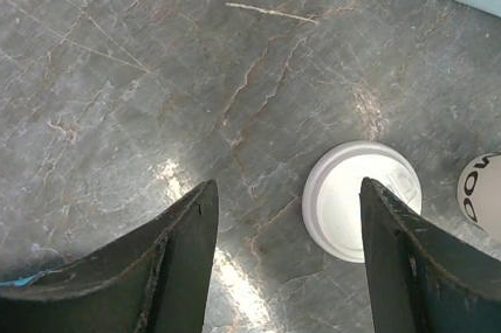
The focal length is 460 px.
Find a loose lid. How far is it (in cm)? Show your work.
Location: (340, 201)
Endpoints: (311, 236), (403, 156)
Apparent size = √((403 − 311)² + (236 − 156)²) = 122 px
Physical size ≈ 8.9 cm
Distance = focal length × physical size / apparent size = 460 × 8.9 / 122 = 33.6 cm
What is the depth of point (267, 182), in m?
0.34
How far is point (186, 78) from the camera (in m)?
0.33
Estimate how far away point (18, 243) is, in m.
0.32
